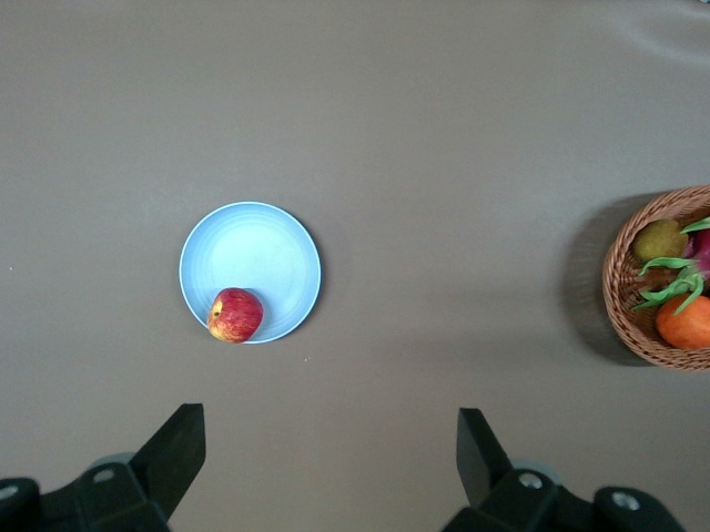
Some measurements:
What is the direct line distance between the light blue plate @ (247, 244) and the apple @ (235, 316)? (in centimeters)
10.9
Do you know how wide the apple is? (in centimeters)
6.6
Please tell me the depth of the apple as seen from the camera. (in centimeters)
56.7
